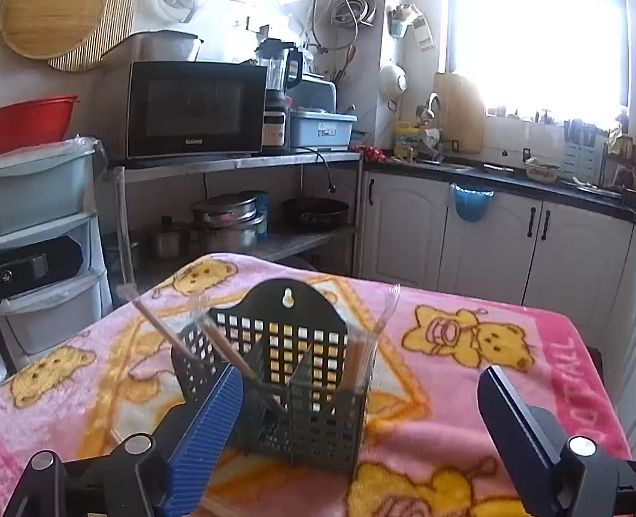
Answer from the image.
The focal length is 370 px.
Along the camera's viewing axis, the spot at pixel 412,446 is 0.3 m out.
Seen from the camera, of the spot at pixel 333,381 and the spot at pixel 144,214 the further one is the spot at pixel 144,214.
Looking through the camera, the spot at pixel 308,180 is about 1.9 m away.
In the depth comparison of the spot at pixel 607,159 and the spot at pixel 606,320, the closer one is the spot at pixel 606,320.
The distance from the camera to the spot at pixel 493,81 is 1.8 m.
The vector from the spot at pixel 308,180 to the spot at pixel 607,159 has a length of 1.6 m.
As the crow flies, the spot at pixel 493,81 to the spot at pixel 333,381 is 2.1 m.
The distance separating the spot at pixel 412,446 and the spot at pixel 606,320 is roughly 1.4 m.
